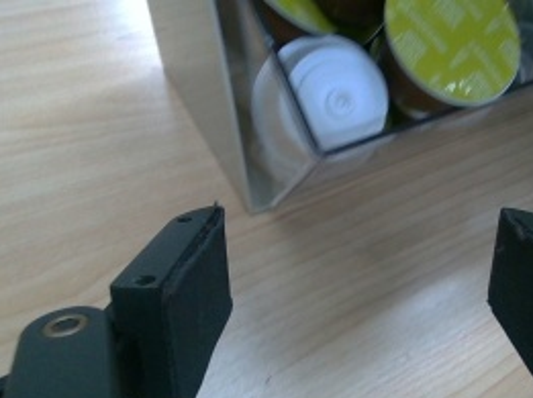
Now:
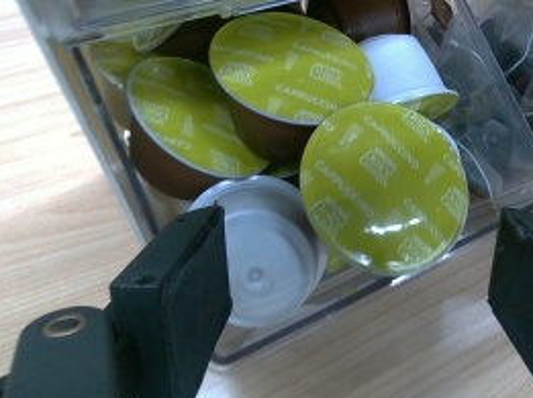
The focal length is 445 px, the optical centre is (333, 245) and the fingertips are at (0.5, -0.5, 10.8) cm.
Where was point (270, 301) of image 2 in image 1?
[353, 117]
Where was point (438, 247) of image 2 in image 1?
[496, 87]
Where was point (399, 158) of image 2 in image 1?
[465, 7]
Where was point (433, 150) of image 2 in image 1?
[492, 6]
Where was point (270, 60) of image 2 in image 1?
out of view
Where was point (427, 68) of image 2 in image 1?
out of view
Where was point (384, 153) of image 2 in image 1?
[453, 2]
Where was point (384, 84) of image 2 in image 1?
out of view
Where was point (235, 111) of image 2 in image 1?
out of view
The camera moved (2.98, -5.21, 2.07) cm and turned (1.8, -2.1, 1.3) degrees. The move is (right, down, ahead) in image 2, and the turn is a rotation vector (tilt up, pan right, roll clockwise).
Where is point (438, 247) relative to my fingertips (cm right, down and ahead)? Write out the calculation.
Same point in image 1: (496, 87)
Lens distortion: small
Corrected for the turn = (496, 87) rotated by (-1.8, 2.1, -1.3) degrees = (509, 97)
Shift in y = 97 - 247 = -150 px
Pixels from centre = 97 - 245 = -148 px
Depth = (focal length × move down - pixels from centre × move ahead) / shift = (445 × (-5.21) - (-148) × 2.07) / (-150) = (-2318.45 - (-306.36)) / (-150) = -2012.09 / (-150) = 13.4 cm
Right of the camera = (x - centre x) × depth / focal length = (438 - 333) × 13.4 / 445 = 3.2 cm
Down from the camera = (y - centre y) × depth / focal length = (247 - 245) × 13.4 / 445 = 0.1 cm
From the fingertips = (right, down, depth) - fingertips = (3.2, 0.1, 13.4) - (0.5, -0.5, 10.8) = (2.7, 0.6, 2.6) cm
Between the fingers? no
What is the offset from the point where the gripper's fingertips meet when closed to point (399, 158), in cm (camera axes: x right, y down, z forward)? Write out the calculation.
Same point in image 1: (465, 7)
Lens distortion: small
Corrected for the turn = (465, 7) rotated by (-1.8, 2.1, -1.3) degrees = (475, 19)
Shift in y = 19 - 158 = -139 px
Pixels from centre = 19 - 245 = -226 px
Depth = (focal length × move down - pixels from centre × move ahead) / shift = (445 × (-5.21) - (-226) × 2.07) / (-139) = (-2318.45 - (-467.82)) / (-139) = -1850.63 / (-139) = 13.3 cm
Right of the camera = (x - centre x) × depth / focal length = (399 - 333) × 13.3 / 445 = 2.0 cm
Down from the camera = (y - centre y) × depth / focal length = (158 - 245) × 13.3 / 445 = -2.6 cm
From the fingertips = (right, down, depth) - fingertips = (2.0, -2.6, 13.3) - (0.5, -0.5, 10.8) = (1.5, -2.1, 2.5) cm
Between the fingers? no
